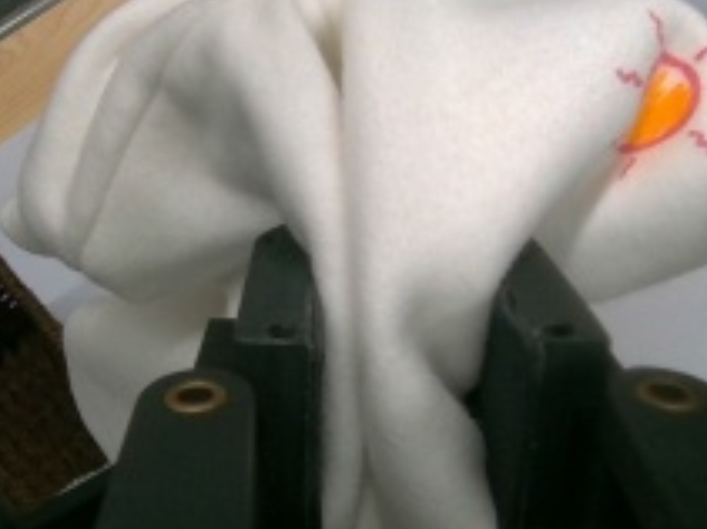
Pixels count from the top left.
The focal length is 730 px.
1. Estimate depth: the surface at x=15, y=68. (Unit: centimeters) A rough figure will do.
The surface at x=15, y=68 sits about 52 centimeters away.
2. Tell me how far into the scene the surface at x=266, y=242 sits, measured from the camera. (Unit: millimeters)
Close to 98 millimeters.
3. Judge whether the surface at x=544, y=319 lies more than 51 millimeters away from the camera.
yep
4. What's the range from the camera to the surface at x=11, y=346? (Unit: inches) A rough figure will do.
About 16 inches from the camera.
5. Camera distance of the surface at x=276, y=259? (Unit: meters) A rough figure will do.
Estimated at 0.09 meters.
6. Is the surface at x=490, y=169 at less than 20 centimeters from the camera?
yep
